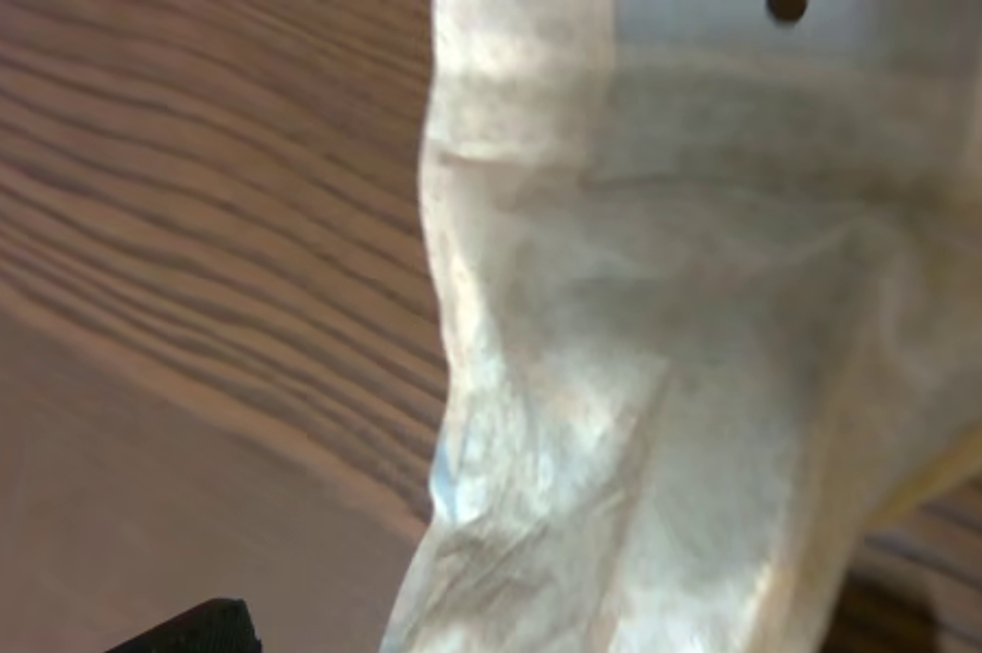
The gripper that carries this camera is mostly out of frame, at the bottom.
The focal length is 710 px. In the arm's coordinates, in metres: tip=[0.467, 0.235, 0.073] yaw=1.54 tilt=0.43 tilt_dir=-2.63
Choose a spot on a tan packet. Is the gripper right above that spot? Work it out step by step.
Tan packet: at (830, 240)
Going straight down, the gripper lands at: (661, 505)
Error right in the picture ~ 0.036 m
Error up in the picture ~ 0.061 m
Picture right, in the arm's axes = (cos(yaw), sin(yaw)) = (cos(1.54), sin(1.54)) = (0.031, 1.000)
Picture up, in the arm's axes = (-sin(yaw), cos(yaw)) = (-1.000, 0.031)
Move = error right * picture right + error up * picture up = 0.036 * (0.031, 1.000) + 0.061 * (-1.000, 0.031) = (-0.060, 0.038) m
Goal = tip + move = (0.467, 0.235) + (-0.060, 0.038) = (0.407, 0.273) m
Length of the move = sqrt((-0.060)**2 + 0.038**2) = 0.071 m
Lined up (within 0.02 m)? 0.071 >= 0.02, so no
